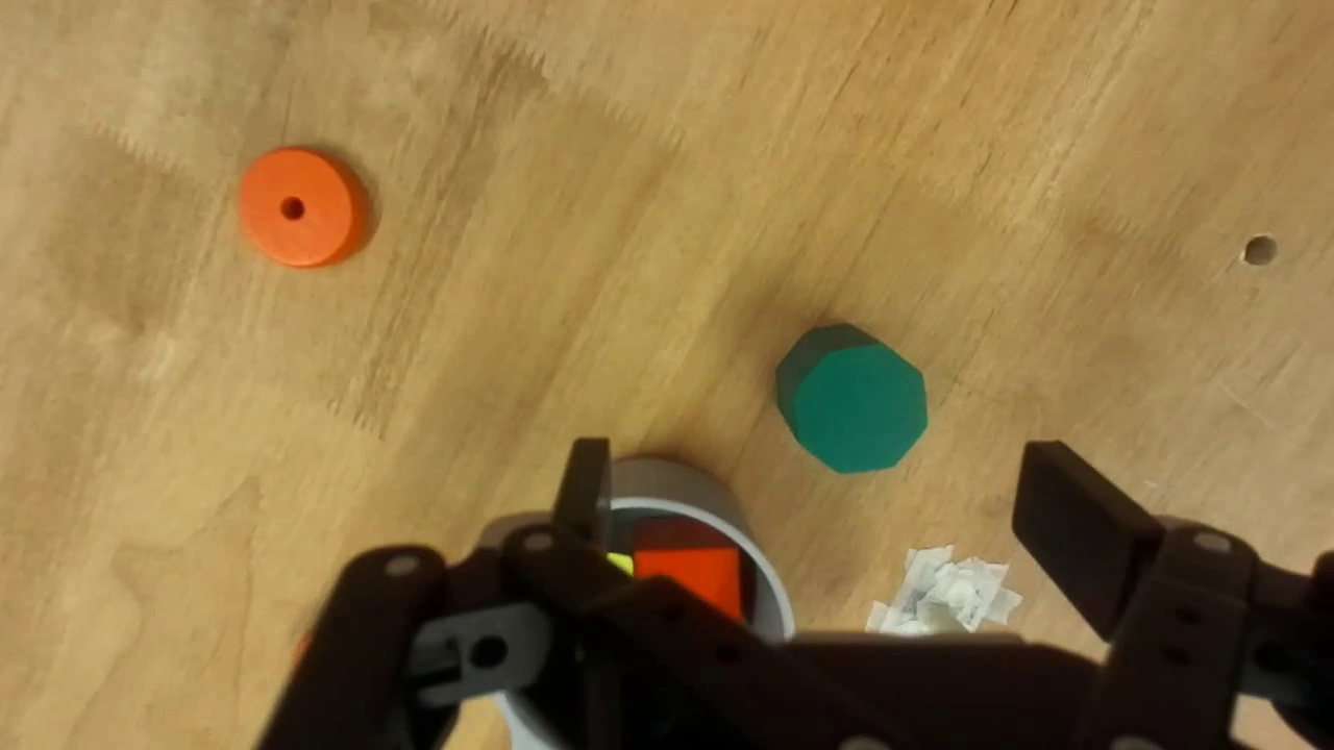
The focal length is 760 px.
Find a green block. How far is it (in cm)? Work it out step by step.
Position in the image: (856, 402)
Endpoints: (808, 452), (890, 348)
Size in pixels = sqrt((890 - 808)^2 + (452 - 348)^2) = 132 px
True size ≈ 3.7 cm
Depth = focal length * true size / size in pixels = 760 * 3.7 / 132 = 21.3 cm
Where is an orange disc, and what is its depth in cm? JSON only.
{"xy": [299, 214], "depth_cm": 24.1}
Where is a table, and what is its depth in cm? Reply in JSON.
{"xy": [521, 270], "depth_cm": 24.8}
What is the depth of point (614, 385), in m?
0.26
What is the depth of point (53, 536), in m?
0.27
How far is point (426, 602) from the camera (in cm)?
10.0
